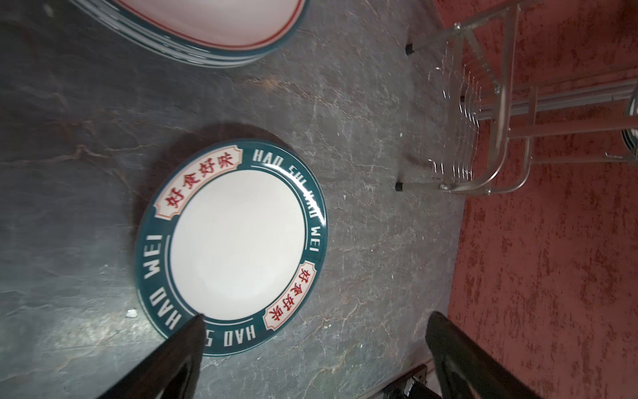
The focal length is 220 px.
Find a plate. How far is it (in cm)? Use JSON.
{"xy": [231, 244], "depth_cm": 20.0}
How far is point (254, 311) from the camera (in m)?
0.22
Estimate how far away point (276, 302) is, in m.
0.24
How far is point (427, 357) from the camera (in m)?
0.59
